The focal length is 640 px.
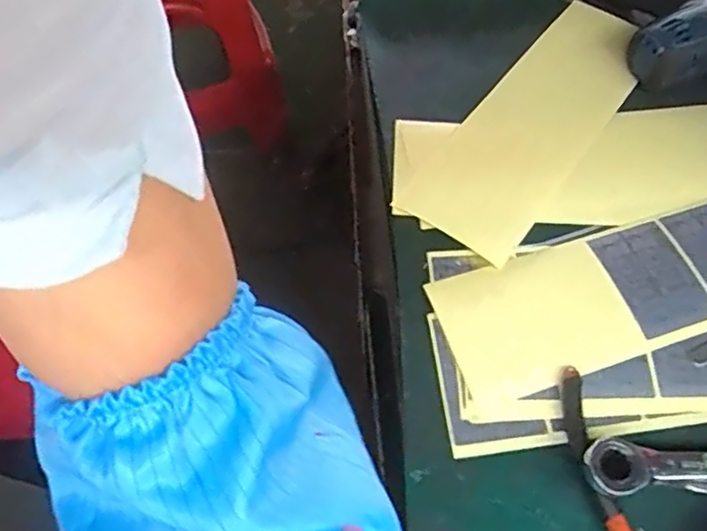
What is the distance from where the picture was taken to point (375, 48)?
1.629 feet

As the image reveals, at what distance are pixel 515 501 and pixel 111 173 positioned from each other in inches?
10.32

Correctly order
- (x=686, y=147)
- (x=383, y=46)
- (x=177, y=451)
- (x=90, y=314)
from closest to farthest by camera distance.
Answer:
(x=90, y=314) → (x=177, y=451) → (x=686, y=147) → (x=383, y=46)

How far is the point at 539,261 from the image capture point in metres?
0.40

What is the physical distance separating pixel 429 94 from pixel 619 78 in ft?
0.50

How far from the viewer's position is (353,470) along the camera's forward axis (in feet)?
0.74

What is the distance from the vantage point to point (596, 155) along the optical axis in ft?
1.49

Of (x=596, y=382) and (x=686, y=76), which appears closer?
(x=596, y=382)

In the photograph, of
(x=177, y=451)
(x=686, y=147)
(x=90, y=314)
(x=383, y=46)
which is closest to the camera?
(x=90, y=314)

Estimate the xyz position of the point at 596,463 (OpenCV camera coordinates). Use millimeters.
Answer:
(122, 99, 313)

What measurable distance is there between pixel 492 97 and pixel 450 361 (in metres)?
0.21

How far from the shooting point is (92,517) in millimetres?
232

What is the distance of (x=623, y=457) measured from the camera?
0.31 meters

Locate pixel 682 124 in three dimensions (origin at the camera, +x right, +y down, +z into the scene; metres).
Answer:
(0.252, -0.108, 0.466)

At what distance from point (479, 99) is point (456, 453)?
265 millimetres

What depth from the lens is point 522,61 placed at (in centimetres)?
48.3

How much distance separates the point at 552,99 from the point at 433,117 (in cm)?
9.5

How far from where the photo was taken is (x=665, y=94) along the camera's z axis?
0.47 meters

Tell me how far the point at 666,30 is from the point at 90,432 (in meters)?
0.45

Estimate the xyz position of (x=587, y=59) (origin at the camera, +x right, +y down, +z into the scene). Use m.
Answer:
(0.187, -0.165, 0.491)

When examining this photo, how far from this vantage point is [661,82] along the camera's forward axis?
46.6 cm

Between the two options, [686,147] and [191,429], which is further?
[686,147]

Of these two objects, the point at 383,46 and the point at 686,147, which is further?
the point at 383,46
